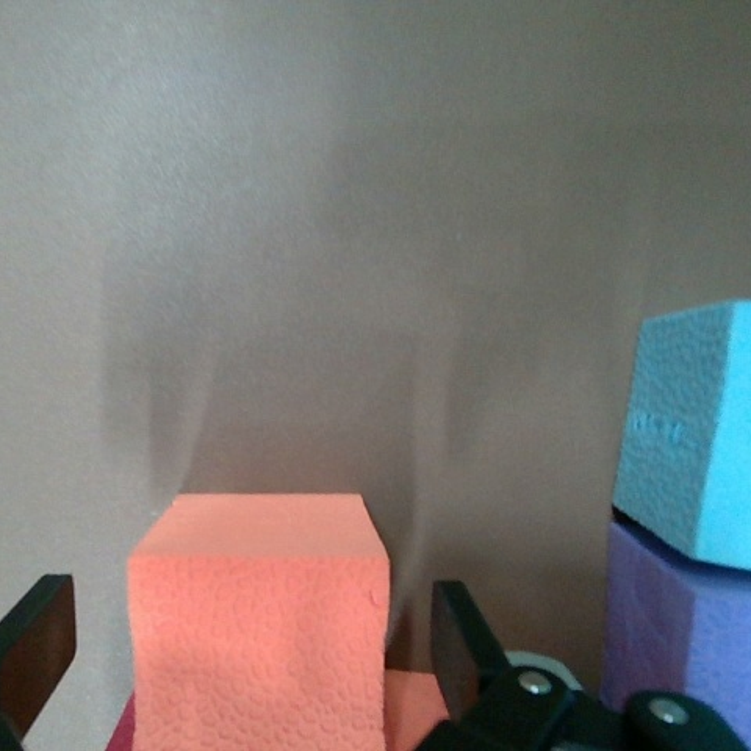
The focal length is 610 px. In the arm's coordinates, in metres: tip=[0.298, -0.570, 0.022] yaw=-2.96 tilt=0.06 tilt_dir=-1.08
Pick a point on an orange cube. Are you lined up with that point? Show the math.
Orange cube: at (257, 618)
Where the gripper would land: (254, 611)
Error right in the image ≈ 0.003 m
Error up in the image ≈ 0.012 m
Image right, in the arm's axes = (cos(yaw), sin(yaw)) = (cos(-2.96), sin(-2.96)) = (-0.984, -0.181)
Image up, in the arm's axes = (-sin(yaw), cos(yaw)) = (0.181, -0.984)
Move = error right * image right + error up * image up = 0.003 * (-0.984, -0.181) + 0.012 * (0.181, -0.984) = (-0.001, -0.012) m
New position = tip + move = (0.298, -0.570) + (-0.001, -0.012) = (0.297, -0.582) m
Distance to move = sqrt((-0.001)^2 + (-0.012)^2) = 0.012 m
Lined up (within 0.02 m)? 0.012 < 0.02, so yes
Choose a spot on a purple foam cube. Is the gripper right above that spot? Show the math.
Purple foam cube: at (703, 628)
Where the gripper would land: (254, 611)
Error right in the image ≈ 0.101 m
Error up in the image ≈ 0.007 m, ignoring height (the point only appears below the landing spot because of the viewpoint)
Image right, in the arm's axes = (cos(yaw), sin(yaw)) = (cos(-2.96), sin(-2.96)) = (-0.984, -0.181)
Image up, in the arm's axes = (-sin(yaw), cos(yaw)) = (0.181, -0.984)
Move = error right * image right + error up * image up = 0.101 * (-0.984, -0.181) + 0.007 * (0.181, -0.984) = (-0.098, -0.025) m
New position = tip + move = (0.298, -0.570) + (-0.098, -0.025) = (0.200, -0.595) m
Distance to move = sqrt((-0.098)^2 + (-0.025)^2) = 0.101 m
Lined up (within 0.02 m)? 0.101 >= 0.02, so no
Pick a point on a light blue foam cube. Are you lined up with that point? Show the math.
Light blue foam cube: at (707, 431)
Where the gripper would land: (254, 611)
Error right in the image ≈ 0.107 m
Error up in the image ≈ 0.050 m
Image right, in the arm's axes = (cos(yaw), sin(yaw)) = (cos(-2.96), sin(-2.96)) = (-0.984, -0.181)
Image up, in the arm's axes = (-sin(yaw), cos(yaw)) = (0.181, -0.984)
Move = error right * image right + error up * image up = 0.107 * (-0.984, -0.181) + 0.050 * (0.181, -0.984) = (-0.096, -0.069) m
New position = tip + move = (0.298, -0.570) + (-0.096, -0.069) = (0.202, -0.639) m
Distance to move = sqrt((-0.096)^2 + (-0.069)^2) = 0.118 m
Lined up (within 0.02 m)? 0.118 >= 0.02, so no
